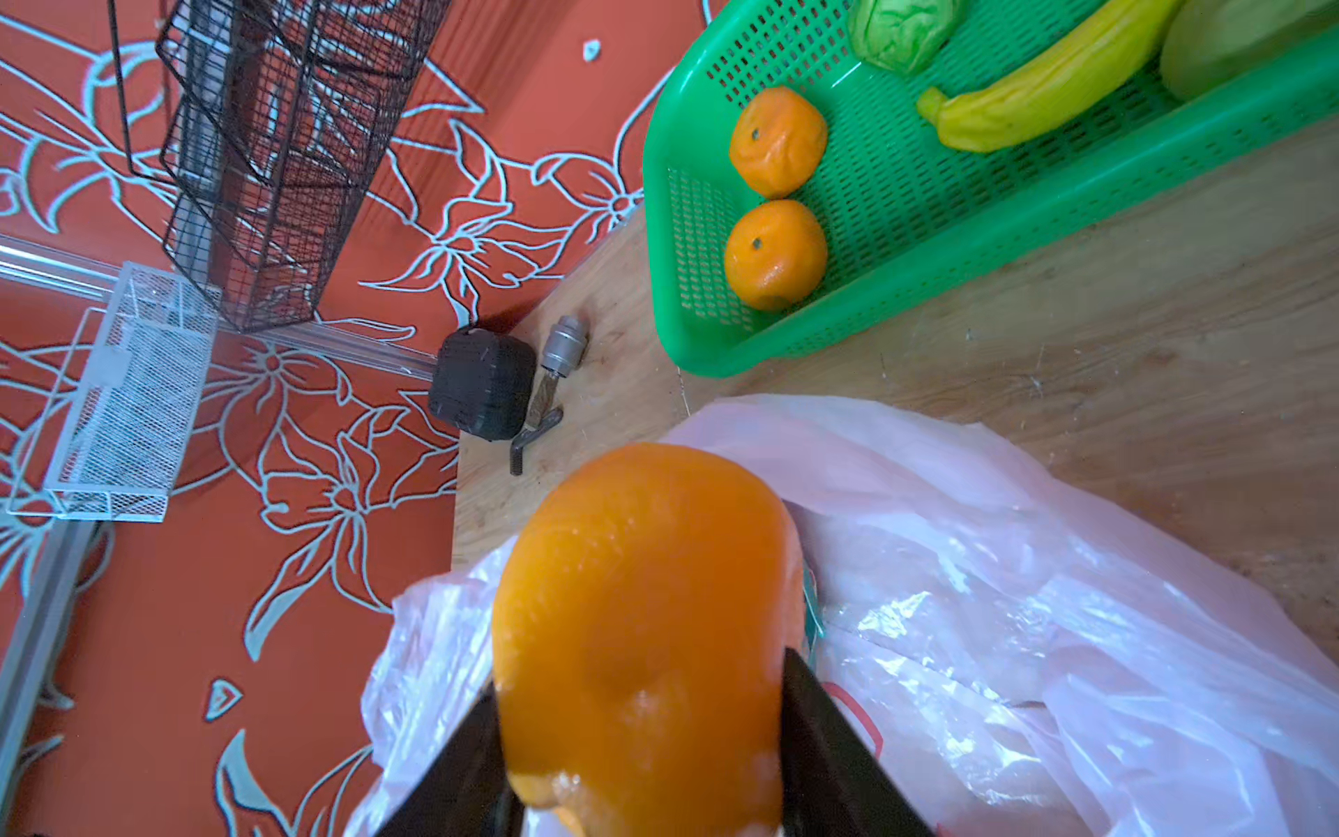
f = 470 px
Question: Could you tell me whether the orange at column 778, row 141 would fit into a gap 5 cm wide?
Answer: No

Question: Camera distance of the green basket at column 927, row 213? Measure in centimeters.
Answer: 30.5

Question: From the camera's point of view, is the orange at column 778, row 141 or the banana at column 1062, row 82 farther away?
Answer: orange

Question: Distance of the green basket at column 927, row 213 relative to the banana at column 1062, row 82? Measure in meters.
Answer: 0.082

